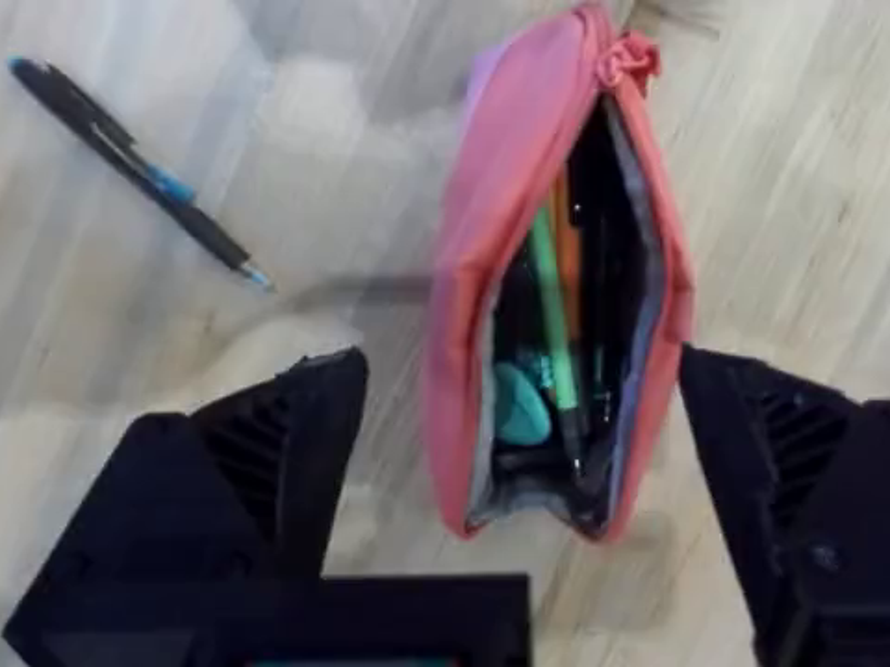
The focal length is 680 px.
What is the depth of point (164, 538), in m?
0.133
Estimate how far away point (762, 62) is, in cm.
34.0
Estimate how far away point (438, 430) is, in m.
0.274
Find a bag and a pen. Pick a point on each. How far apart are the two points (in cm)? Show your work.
Bag: at (562, 286), depth ≈ 30.4 cm
Pen: at (69, 102), depth ≈ 30.4 cm
Gap in the image plane ≈ 23.6 cm
Depth gap = 30.4 - 30.4 = 0.0 cm
Distance = √(gap in the image plane² + depth gap²) = √(23.6² + 0.0²) = 23.6 cm
